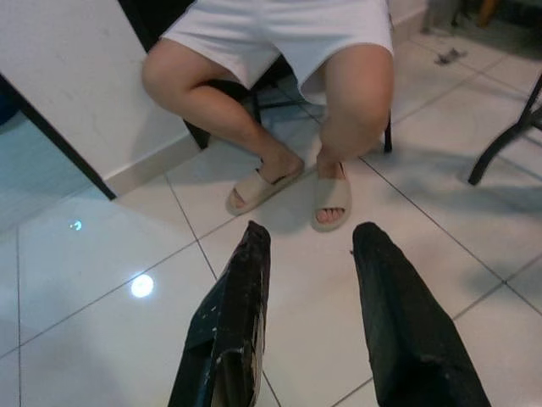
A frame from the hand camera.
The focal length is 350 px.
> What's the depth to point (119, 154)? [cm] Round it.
100 centimetres
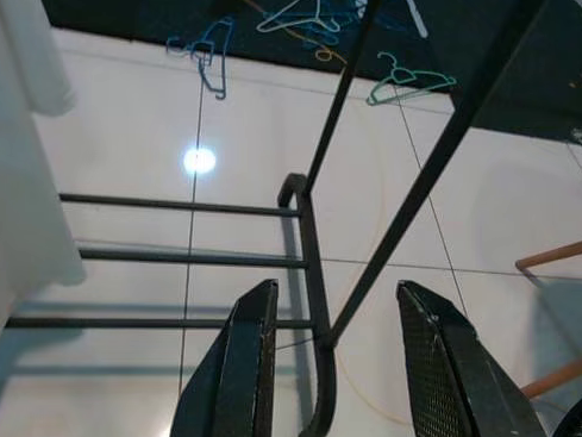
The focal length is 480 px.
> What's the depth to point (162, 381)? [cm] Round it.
70 centimetres
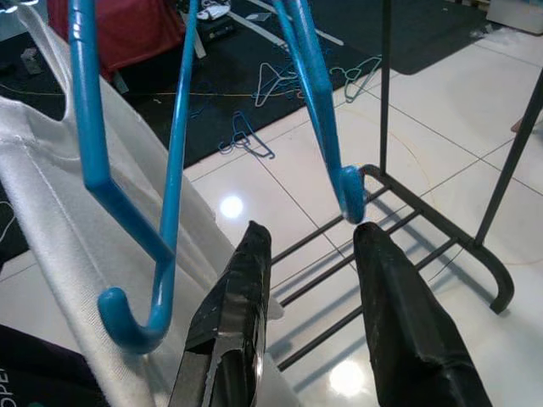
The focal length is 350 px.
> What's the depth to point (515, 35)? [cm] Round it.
131 centimetres
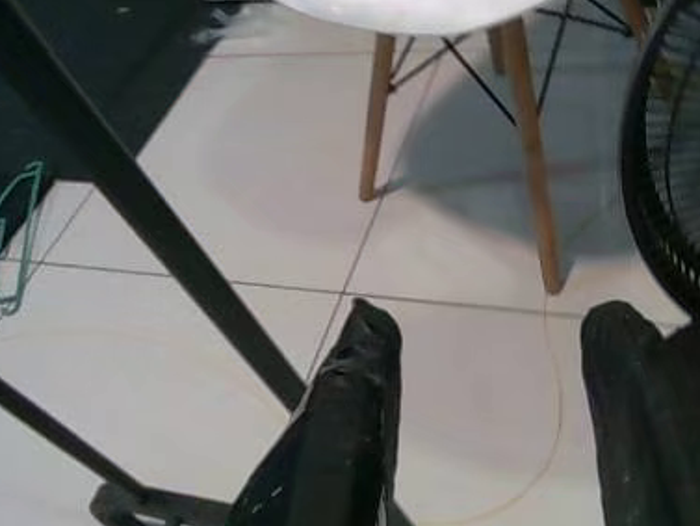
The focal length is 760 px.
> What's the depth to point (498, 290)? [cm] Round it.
94 centimetres
